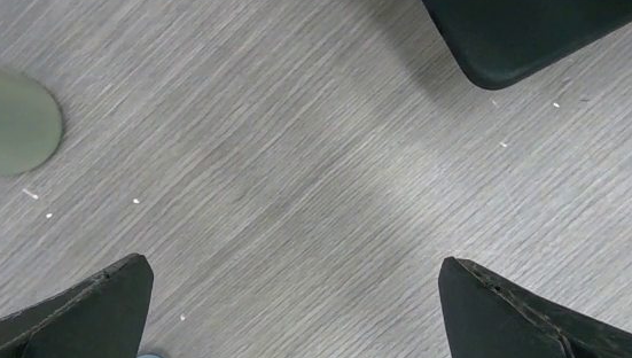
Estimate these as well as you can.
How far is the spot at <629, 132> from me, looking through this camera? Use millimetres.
264
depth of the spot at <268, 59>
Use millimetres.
286
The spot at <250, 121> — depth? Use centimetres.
28.5
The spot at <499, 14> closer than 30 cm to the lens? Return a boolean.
True
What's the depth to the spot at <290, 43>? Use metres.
0.285
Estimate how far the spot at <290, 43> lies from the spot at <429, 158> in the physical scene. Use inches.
4.0
